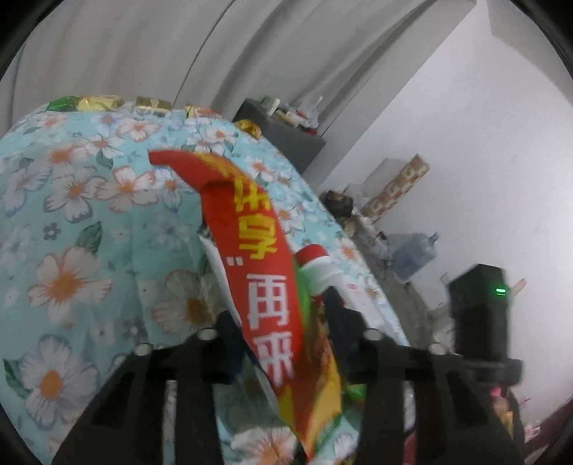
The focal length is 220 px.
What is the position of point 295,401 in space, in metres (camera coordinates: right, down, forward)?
(0.004, 0.071, 0.078)

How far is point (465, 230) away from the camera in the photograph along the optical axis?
1.339 meters

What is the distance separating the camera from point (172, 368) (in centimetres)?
6.2

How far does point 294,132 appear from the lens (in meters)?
1.166

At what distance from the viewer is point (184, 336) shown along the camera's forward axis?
12.9 centimetres

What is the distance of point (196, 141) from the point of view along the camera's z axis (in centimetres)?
29.6

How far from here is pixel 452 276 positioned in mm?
1448

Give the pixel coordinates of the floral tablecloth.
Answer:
(82, 222)

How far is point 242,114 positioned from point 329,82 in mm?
725

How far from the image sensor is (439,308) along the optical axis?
1520 millimetres

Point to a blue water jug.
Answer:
[415,250]

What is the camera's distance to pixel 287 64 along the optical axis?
3.343ft

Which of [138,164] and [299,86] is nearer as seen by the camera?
[138,164]

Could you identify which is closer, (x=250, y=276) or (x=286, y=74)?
(x=250, y=276)

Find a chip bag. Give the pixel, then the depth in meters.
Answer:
(265,279), 0.096 meters

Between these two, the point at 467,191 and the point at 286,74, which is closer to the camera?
the point at 286,74

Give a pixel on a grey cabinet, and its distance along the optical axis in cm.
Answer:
(283,132), 112.3 cm

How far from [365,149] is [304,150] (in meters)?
0.536

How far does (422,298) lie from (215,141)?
198.3cm

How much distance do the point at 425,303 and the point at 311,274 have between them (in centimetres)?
196.9

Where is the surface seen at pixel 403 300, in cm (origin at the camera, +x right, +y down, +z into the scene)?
(87.6, 44.9, 143.2)
